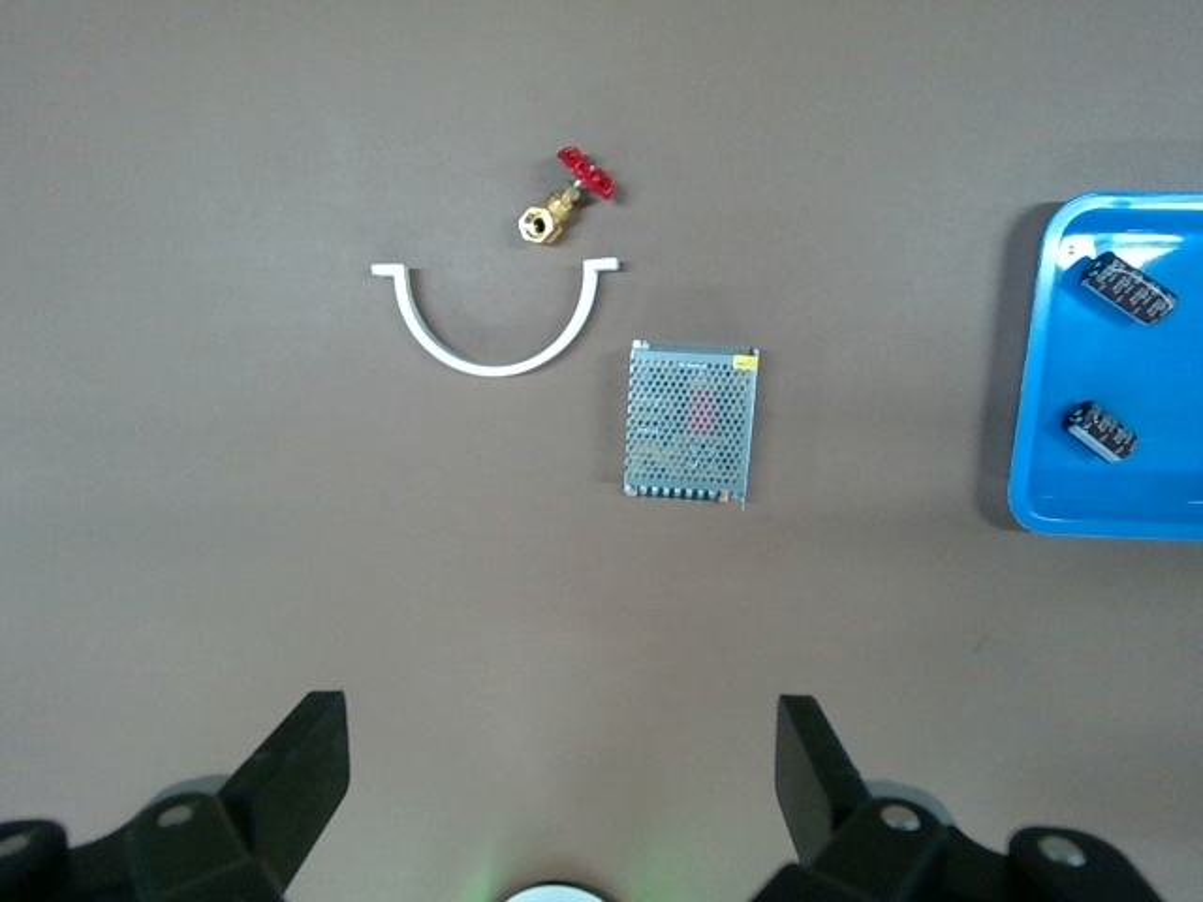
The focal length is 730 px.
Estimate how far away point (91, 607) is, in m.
0.685
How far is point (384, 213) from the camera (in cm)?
59.6
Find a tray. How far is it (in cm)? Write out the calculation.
Pixel: (1093, 352)
Endpoints: (1105, 194), (1105, 536)
Size in pixels = 536 − 194 = 342 px
Real size ≈ 26.4 cm
Distance from the camera = focal length × real size ÷ size in pixels = 730 × 26.4 ÷ 342 = 56.4 cm
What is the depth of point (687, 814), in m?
0.689
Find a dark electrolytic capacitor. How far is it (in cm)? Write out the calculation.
Pixel: (1087, 421)
Endpoints: (1072, 410), (1128, 453)
Size in pixels = √((1128 − 1072)² + (453 − 410)²) = 71 px
Real size ≈ 5.5 cm
Distance from the camera = focal length × real size ÷ size in pixels = 730 × 5.5 ÷ 71 = 56.5 cm
